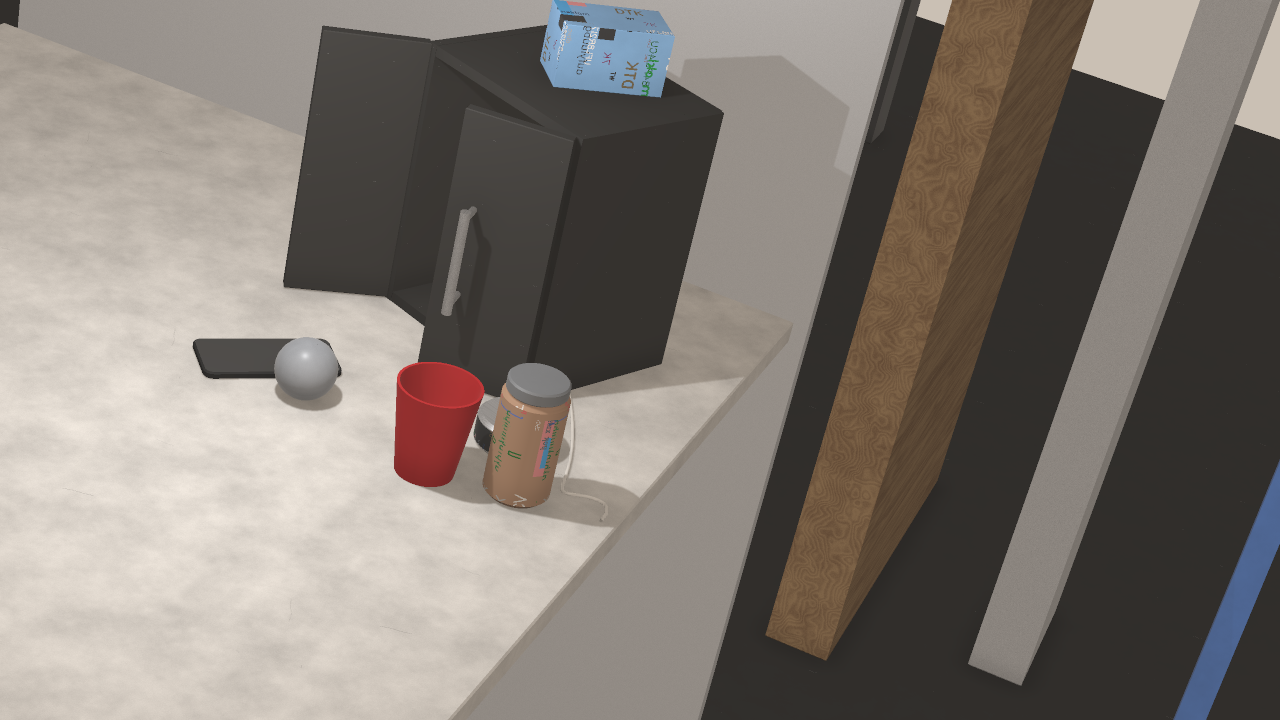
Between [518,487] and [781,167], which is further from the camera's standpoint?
[781,167]

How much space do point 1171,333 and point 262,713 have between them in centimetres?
368.0

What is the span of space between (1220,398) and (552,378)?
10.077 ft

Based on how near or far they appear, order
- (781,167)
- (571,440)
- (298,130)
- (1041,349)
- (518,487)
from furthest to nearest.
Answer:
(1041,349) → (298,130) → (781,167) → (571,440) → (518,487)

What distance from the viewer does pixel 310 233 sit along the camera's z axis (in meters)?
2.573

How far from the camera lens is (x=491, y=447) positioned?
2297 mm

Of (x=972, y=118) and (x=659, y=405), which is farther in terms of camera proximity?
(x=972, y=118)

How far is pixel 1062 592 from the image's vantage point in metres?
4.184

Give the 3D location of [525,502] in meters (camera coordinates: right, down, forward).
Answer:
(-0.116, 0.144, 2.301)

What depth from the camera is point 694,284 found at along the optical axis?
2.891 m

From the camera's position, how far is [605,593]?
10.266 feet

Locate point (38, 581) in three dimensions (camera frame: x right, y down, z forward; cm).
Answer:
(-54.0, 19.9, 204.0)

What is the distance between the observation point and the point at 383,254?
8.544 ft

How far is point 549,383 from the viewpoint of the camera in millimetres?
2265

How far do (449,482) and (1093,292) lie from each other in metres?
3.311

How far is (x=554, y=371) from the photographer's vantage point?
2288 millimetres

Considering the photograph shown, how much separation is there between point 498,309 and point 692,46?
0.509 metres
